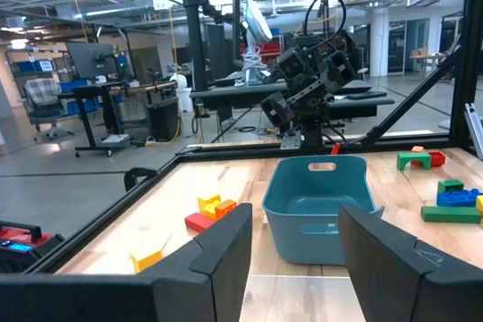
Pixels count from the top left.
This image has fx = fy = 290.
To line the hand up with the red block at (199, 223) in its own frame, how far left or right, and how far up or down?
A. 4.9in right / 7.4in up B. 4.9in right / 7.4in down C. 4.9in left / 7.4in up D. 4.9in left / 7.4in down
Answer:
D.
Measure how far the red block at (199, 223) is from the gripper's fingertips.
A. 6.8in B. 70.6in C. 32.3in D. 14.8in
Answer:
D.
